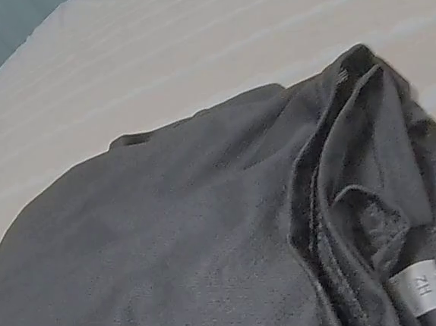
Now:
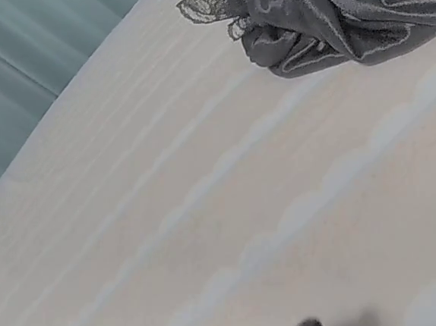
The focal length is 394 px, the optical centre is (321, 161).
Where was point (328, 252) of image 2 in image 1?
[425, 43]
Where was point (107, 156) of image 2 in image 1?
out of view
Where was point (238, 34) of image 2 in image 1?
out of view
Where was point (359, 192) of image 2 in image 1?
out of view
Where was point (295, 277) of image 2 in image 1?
[396, 52]
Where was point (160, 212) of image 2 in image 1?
[281, 16]
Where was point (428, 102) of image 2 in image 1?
out of view
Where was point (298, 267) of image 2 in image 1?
[400, 48]
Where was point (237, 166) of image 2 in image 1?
out of view
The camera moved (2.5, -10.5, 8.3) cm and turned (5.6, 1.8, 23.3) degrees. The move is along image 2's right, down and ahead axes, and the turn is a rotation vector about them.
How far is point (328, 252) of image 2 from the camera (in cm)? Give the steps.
Match in image 1: (425, 43)
Lens distortion: small
With the camera's turn undone = (425, 43) rotated by (-5.6, -1.8, -23.3) degrees = (364, 56)
Disparity in y = 56 - 252 = -196 px
Pixels from centre = 56 - 161 = -105 px
Depth = (focal length * move down - pixels from centre * move ahead) / disparity = (394 * (-10.5) - (-105) * 8.3) / (-196) = (-4137 - (-871.5)) / (-196) = -3265.5 / (-196) = 16.7 cm
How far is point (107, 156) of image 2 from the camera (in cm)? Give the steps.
Match in image 1: out of view, so can't triangulate
Depth: about 40.7 cm
